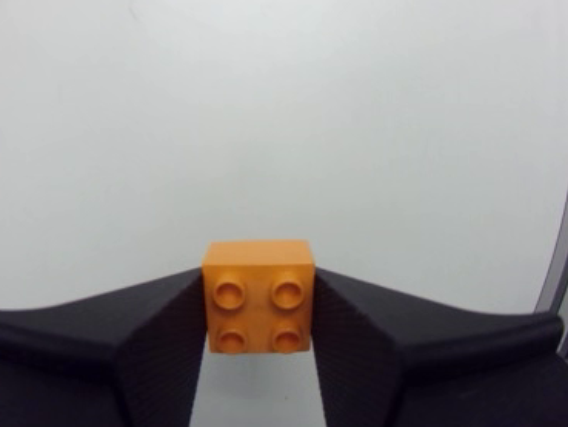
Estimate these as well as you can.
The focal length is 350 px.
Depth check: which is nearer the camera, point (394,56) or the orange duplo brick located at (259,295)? orange duplo brick located at (259,295)
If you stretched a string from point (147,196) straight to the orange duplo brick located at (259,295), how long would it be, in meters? 0.101
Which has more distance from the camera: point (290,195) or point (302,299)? point (290,195)
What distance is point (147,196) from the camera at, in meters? 0.172
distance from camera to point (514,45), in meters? 0.177
